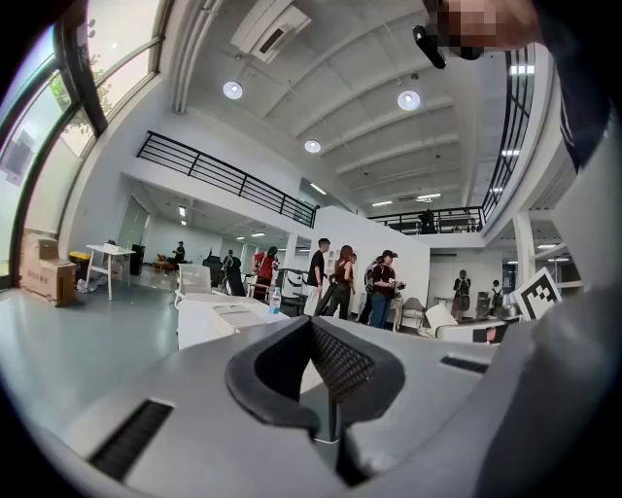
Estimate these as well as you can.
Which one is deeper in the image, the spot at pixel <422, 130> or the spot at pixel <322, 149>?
spot at pixel <322, 149>
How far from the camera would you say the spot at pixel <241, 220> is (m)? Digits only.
4.90
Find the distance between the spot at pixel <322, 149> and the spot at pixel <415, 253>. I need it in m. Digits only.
5.43
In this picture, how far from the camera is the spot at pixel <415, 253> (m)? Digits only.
3.13
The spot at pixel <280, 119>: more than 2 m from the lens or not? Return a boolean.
True
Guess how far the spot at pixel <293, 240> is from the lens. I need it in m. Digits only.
5.21
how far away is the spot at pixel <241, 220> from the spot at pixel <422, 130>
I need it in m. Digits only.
7.48
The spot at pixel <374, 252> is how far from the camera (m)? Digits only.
3.82
